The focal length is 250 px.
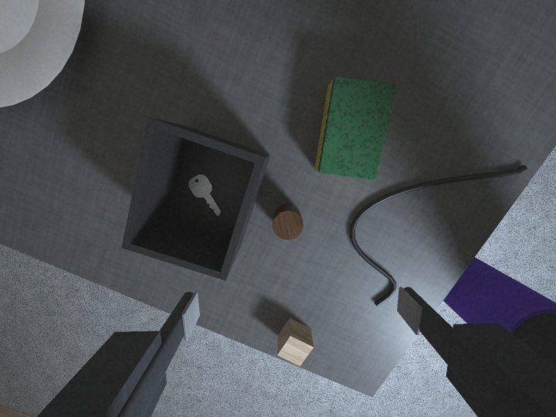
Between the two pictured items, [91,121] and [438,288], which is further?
[438,288]

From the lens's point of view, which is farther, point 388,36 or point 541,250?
point 541,250

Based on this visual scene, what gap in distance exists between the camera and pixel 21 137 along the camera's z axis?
0.860 ft

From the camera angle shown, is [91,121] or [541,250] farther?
[541,250]

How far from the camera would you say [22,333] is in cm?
114.0

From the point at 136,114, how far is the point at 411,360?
55.29 inches

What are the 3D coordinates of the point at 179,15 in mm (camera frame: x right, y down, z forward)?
(-93, -182, 233)

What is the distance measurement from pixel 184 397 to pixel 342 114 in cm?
150.5

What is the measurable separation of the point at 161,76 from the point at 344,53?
0.181 metres

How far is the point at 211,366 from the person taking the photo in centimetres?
116.1

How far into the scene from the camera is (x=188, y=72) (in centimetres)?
24.4

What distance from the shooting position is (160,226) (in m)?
0.256

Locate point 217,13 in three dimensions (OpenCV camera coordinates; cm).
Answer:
(-5.7, -18.4, 23.2)

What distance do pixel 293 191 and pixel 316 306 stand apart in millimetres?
147

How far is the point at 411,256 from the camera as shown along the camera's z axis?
0.285 meters

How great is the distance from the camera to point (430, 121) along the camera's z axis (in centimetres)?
25.0

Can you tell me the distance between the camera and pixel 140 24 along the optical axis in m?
0.235
